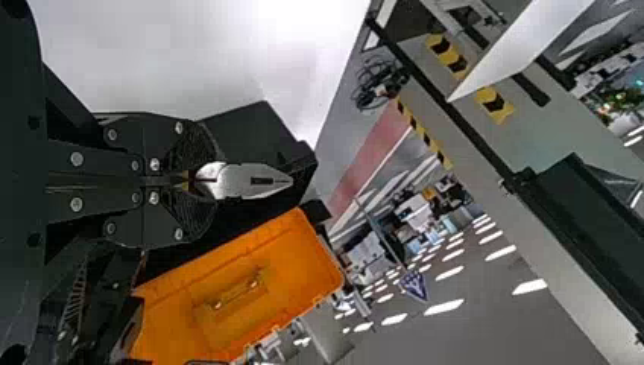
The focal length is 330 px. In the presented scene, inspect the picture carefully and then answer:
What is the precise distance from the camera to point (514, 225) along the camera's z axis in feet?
7.965

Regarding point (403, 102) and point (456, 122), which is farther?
point (403, 102)

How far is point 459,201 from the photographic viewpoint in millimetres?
11036

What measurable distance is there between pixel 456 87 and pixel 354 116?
67.17 inches

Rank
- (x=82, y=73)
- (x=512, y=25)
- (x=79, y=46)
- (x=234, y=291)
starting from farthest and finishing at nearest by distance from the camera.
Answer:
(x=512, y=25), (x=234, y=291), (x=82, y=73), (x=79, y=46)

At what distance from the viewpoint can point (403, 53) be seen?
171.2 centimetres

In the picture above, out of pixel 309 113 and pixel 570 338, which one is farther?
pixel 570 338

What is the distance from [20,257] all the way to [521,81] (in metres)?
2.361

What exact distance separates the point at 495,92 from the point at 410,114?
2.395 ft

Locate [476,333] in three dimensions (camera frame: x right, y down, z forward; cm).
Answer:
(221.8, 220.3, 471.1)

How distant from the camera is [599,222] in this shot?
1344 mm

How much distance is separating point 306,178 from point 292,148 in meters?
0.087

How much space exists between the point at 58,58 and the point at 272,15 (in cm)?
23.6

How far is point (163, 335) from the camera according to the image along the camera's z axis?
0.511 m

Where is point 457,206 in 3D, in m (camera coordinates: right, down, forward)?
(4.542, 0.838, 11.002)

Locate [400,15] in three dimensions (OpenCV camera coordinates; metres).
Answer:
(0.455, -0.964, 1.912)

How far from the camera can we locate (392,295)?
7844 millimetres

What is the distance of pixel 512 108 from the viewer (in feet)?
7.205

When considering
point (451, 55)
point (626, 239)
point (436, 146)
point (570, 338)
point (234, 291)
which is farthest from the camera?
point (570, 338)

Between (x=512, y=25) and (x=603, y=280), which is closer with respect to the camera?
(x=512, y=25)

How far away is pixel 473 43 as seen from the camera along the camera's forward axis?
2.313 metres

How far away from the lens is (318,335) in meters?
6.946

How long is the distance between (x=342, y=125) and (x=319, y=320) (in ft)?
17.997
